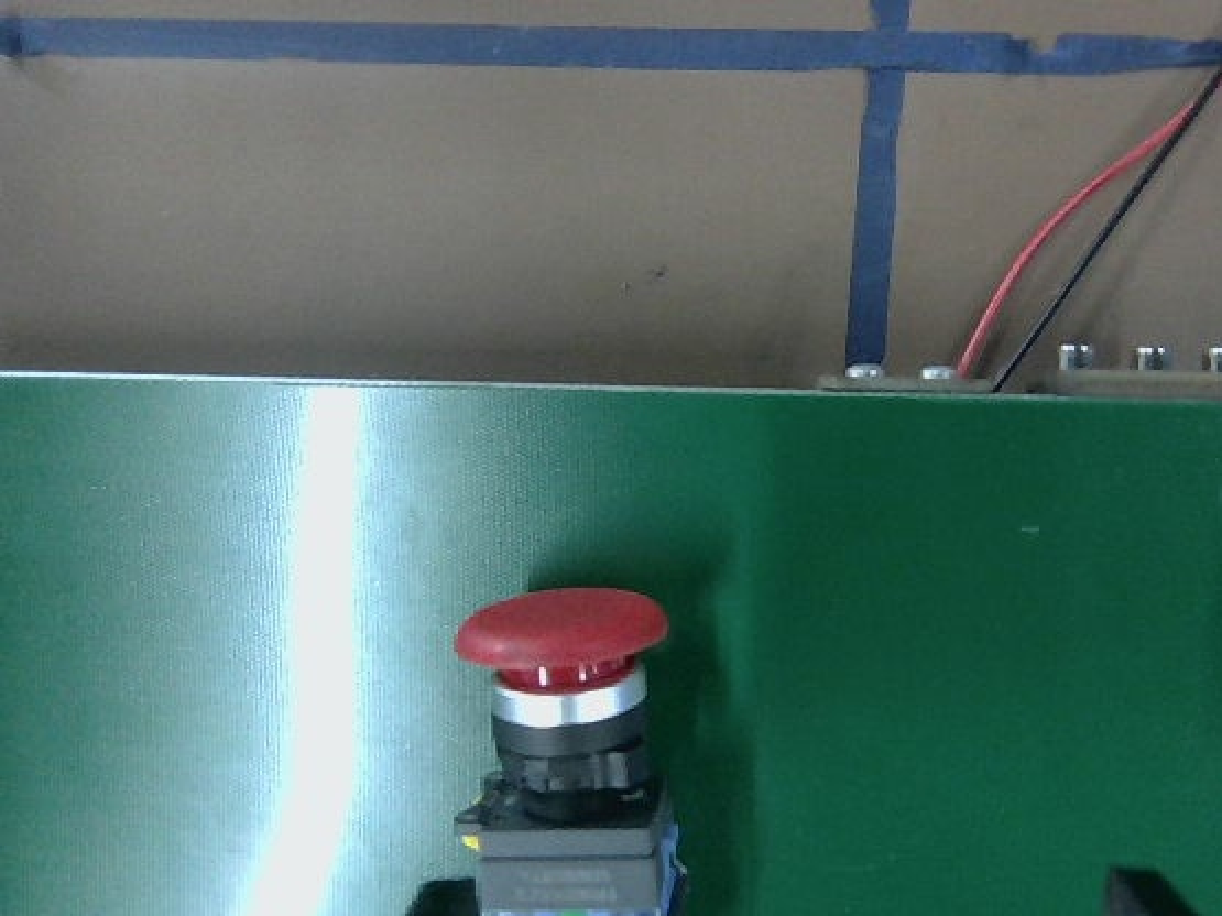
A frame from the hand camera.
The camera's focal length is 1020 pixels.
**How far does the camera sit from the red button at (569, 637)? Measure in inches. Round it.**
7 inches

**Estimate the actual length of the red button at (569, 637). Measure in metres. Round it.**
0.04 metres

